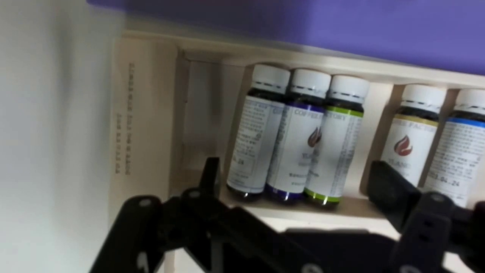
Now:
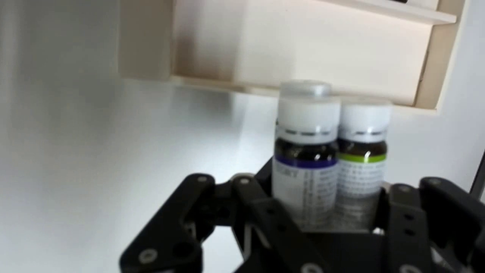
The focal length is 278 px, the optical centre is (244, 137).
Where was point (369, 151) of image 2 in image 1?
moved
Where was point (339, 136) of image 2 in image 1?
moved
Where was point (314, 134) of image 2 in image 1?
moved
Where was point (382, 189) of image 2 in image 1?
on the gripper
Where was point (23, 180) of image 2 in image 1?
out of view
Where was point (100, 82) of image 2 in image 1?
out of view
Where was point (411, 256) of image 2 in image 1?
on the gripper
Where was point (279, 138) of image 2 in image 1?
moved
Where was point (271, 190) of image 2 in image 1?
moved
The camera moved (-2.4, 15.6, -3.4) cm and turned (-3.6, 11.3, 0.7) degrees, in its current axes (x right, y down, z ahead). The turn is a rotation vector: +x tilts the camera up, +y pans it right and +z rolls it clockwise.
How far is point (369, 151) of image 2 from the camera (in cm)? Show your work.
In image 1: it moved, so can't triangulate
Depth ~ 11.8 cm
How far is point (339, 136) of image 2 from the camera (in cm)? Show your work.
In image 1: it moved, so can't triangulate
Depth ~ 12.2 cm
